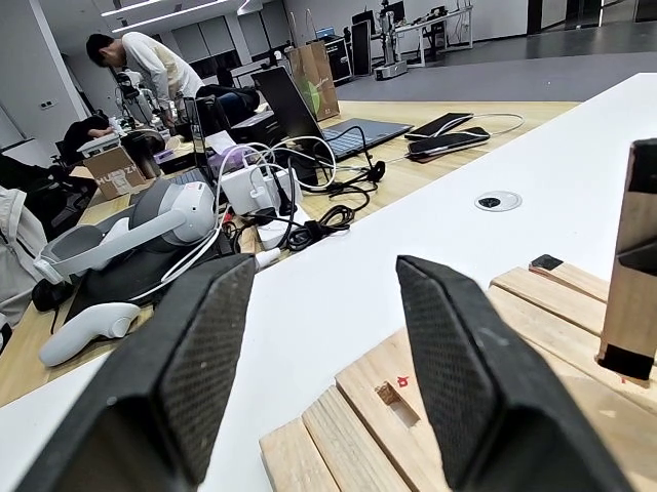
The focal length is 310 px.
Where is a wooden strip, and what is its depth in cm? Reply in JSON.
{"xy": [356, 461], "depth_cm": 20.7}
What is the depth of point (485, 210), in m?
0.440
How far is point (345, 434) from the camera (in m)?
0.223
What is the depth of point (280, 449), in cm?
22.8
